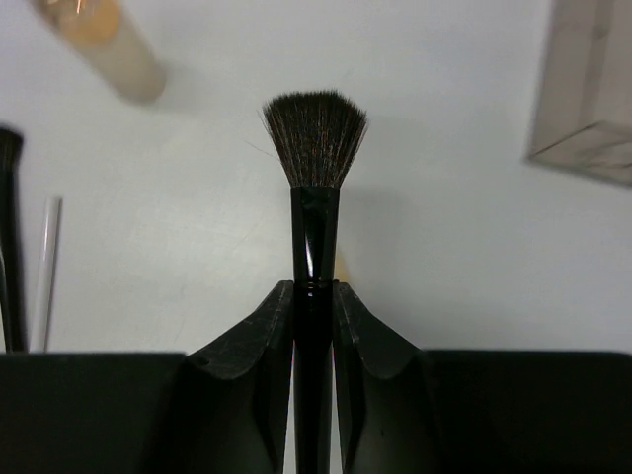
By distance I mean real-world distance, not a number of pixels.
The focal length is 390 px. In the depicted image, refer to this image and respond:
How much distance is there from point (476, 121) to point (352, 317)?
239 mm

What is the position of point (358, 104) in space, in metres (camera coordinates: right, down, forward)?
(0.034, -0.097, 0.286)

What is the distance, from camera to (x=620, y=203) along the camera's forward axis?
281 mm

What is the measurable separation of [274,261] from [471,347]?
5.77 inches

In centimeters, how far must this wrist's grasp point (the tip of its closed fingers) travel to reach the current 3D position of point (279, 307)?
3.8

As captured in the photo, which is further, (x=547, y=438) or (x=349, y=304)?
(x=349, y=304)

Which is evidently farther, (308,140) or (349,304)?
(308,140)

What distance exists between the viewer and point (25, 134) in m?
0.274

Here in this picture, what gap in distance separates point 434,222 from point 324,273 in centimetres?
16.2

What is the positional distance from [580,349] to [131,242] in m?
0.317

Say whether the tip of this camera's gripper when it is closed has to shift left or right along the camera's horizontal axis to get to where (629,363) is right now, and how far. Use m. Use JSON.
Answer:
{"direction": "right", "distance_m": 0.028}

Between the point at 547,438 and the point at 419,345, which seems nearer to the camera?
the point at 547,438

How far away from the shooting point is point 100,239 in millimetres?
266

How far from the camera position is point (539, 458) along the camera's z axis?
28 mm

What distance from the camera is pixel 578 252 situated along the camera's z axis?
0.902 ft

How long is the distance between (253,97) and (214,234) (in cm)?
10.4

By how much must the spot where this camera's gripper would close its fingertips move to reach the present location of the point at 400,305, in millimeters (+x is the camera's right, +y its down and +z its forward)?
(60, 27, 117)

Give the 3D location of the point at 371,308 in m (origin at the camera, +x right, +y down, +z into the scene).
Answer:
(0.040, 0.050, 0.265)

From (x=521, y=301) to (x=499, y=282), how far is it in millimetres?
20

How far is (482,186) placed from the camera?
28.0 cm

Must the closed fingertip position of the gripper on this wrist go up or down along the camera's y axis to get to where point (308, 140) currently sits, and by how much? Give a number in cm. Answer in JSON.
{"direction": "up", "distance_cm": 5.5}

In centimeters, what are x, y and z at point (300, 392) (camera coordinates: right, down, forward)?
(-0.4, 5.4, 13.3)

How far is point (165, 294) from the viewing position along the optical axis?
0.262 meters

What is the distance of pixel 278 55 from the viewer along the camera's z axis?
0.289 m

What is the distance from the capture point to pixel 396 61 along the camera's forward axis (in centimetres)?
29.2

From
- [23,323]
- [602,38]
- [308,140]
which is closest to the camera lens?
[308,140]

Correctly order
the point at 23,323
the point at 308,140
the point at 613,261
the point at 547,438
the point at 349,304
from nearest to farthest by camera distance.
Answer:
the point at 547,438, the point at 349,304, the point at 308,140, the point at 23,323, the point at 613,261
